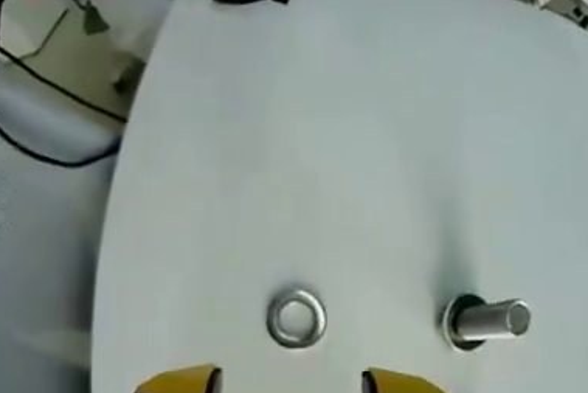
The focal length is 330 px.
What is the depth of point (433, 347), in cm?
17.7
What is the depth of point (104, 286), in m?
0.201
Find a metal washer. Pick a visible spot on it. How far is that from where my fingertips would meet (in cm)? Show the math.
Where the fingertips would meet: pixel (288, 377), depth ≈ 12.5 cm
Metal washer: pixel (290, 295), depth ≈ 19.2 cm
Forward = object depth - fingertip depth = 19.2 - 12.5 = 6.7 cm
Right of the fingertips ≈ 0.3 cm
Down from the fingertips ≈ -2.1 cm
Distance = √(forward² + right² + down²) = √(6.7² + 0.3² + (-2.1)²) = 7.0 cm
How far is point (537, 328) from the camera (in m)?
0.173
